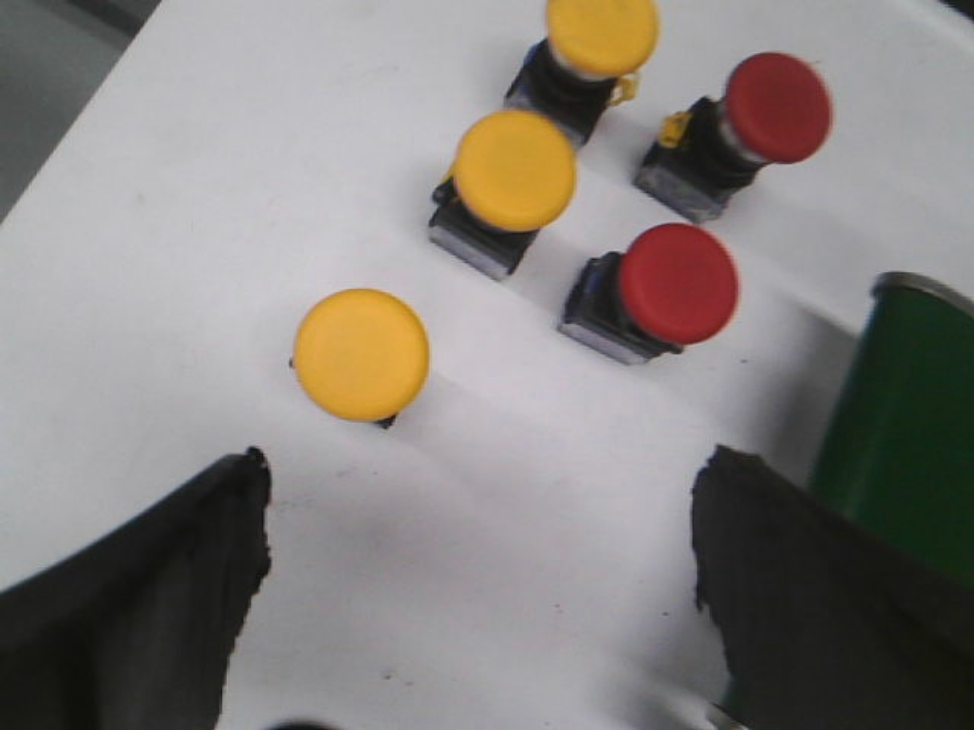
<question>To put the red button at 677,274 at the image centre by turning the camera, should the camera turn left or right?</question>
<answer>right</answer>
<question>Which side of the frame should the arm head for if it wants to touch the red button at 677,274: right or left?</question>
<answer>right</answer>
